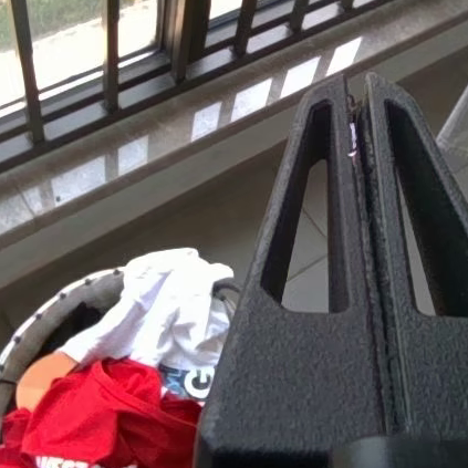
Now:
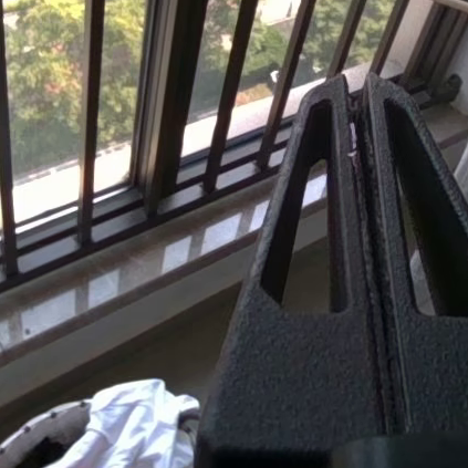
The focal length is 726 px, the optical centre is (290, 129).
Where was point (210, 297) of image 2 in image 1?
[242, 162]
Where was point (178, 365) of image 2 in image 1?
[212, 228]
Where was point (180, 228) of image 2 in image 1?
[210, 94]
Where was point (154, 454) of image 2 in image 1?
[189, 322]
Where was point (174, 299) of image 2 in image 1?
[205, 165]
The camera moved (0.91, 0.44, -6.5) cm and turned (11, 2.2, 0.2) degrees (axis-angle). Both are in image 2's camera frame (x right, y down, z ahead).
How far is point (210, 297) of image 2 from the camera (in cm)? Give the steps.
Same point in image 1: (242, 162)
Lens distortion: small
With the camera's turn undone = (242, 162) rotated by (-11, -2.2, -0.2) degrees = (212, 305)
Disparity in y = 305 - 297 = 8 px, too small to triangulate
Depth by eye ≈ 156.0 cm
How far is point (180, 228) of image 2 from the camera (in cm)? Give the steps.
Same point in image 1: (210, 94)
Lens distortion: small
With the camera's turn undone = (210, 94) rotated by (-11, -2.2, -0.2) degrees = (181, 235)
Disparity in y = 235 - 228 = 7 px, too small to triangulate
Depth by eye ≈ 142.1 cm
